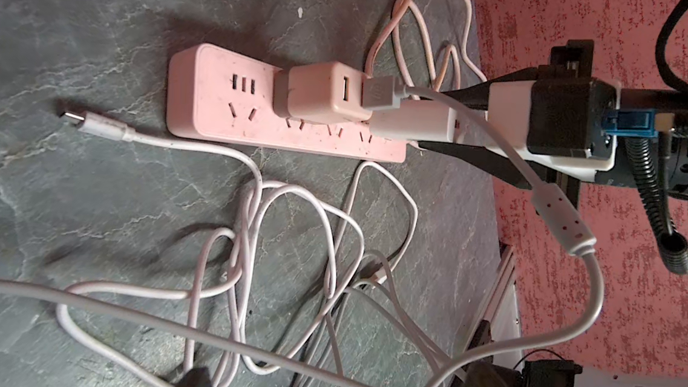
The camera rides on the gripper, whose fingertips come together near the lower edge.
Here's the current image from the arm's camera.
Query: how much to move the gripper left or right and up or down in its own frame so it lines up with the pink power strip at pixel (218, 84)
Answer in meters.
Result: 0.060 left, then 0.023 up
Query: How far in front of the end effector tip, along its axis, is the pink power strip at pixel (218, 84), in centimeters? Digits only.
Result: 13.8
